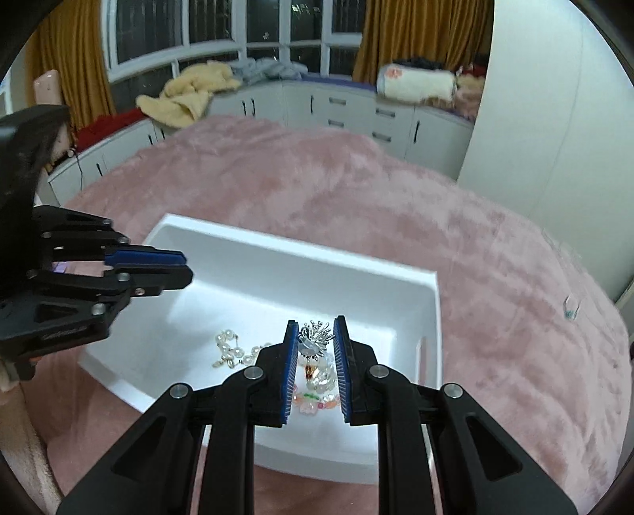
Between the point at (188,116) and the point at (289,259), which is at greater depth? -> The point at (188,116).
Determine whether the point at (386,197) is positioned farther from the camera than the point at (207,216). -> Yep.
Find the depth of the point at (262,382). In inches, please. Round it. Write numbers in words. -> Three inches.
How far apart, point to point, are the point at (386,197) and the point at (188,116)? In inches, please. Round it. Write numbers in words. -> Fifty-two inches.
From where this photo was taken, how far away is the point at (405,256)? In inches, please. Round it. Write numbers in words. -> Thirteen inches.
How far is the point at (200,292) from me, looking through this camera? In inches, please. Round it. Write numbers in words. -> Eleven inches.
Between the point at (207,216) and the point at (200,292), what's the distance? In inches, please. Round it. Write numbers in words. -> Five inches.
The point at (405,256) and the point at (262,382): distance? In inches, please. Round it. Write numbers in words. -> Twelve inches.
